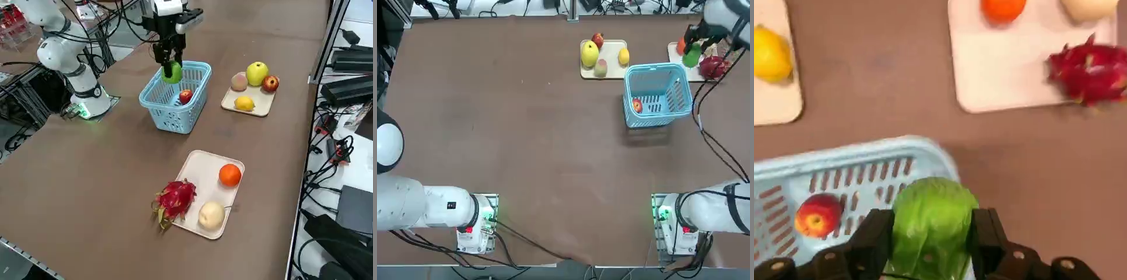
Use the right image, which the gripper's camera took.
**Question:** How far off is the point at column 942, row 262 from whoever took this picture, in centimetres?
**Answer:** Around 12.2 cm.

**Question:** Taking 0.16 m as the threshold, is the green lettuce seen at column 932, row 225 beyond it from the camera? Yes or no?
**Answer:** No.

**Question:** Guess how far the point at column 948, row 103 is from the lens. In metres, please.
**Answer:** Around 0.455 m.

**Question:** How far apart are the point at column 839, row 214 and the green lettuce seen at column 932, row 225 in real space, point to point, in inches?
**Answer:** Around 14.3 in.

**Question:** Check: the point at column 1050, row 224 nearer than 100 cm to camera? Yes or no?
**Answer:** Yes.

